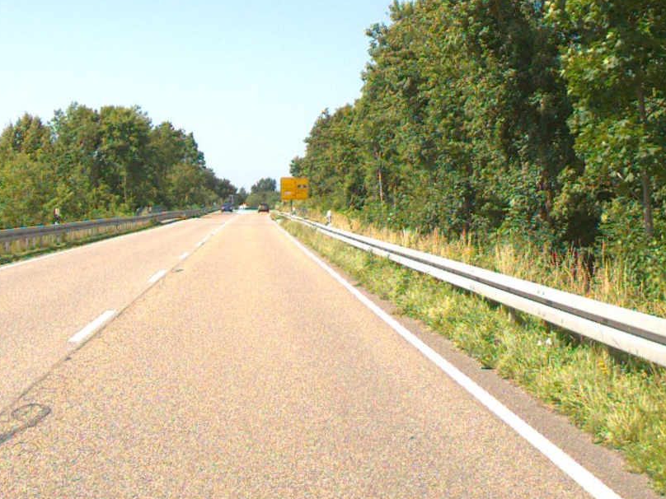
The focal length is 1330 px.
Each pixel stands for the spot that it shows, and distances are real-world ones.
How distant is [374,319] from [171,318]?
2.74 m

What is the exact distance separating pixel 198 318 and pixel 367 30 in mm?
51669

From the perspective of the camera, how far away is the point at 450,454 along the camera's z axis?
8437 mm

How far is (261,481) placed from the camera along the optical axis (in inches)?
294

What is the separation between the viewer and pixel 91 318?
17.7m

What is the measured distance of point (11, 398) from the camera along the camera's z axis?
1042 cm

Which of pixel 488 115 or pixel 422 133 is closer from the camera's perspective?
pixel 488 115

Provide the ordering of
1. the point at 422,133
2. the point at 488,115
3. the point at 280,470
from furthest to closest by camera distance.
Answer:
1. the point at 422,133
2. the point at 488,115
3. the point at 280,470

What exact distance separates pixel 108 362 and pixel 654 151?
11.4 metres

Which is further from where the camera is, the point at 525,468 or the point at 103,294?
the point at 103,294

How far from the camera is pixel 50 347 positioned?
14.1 meters

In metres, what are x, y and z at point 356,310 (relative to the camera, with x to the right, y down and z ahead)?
(0.33, 0.84, 19.28)

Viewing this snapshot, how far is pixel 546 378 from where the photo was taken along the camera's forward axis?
10.9 meters

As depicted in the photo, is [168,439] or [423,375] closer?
[168,439]

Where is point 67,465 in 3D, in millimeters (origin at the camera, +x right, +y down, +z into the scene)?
(-1578, 1221, 7872)

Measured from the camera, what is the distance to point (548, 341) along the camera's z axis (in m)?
12.6

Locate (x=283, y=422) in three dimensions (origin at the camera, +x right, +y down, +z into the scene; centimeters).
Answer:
(-35, 116, 941)

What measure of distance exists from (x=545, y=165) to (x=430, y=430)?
72.0 feet

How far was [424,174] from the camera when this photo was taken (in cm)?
4689

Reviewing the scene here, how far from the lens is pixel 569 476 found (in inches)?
304

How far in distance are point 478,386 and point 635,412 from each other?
2.86 m

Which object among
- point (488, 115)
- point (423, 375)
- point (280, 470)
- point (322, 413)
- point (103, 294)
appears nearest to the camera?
point (280, 470)

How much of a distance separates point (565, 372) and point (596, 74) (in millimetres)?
11892
